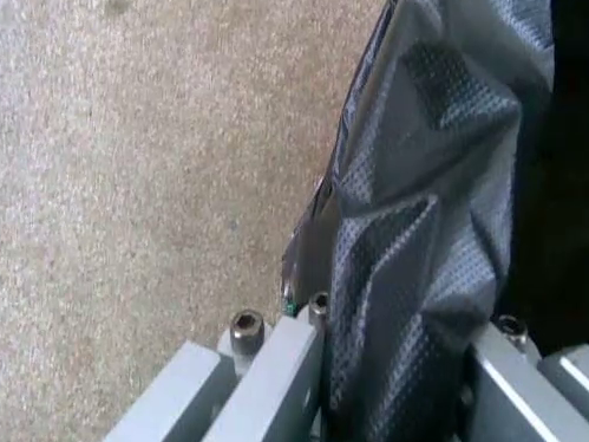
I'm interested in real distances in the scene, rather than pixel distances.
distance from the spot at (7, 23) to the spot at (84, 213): 0.121 meters
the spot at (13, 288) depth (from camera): 0.294 meters
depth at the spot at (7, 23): 0.297 meters
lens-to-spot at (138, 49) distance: 0.309 meters
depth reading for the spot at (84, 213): 0.302 meters
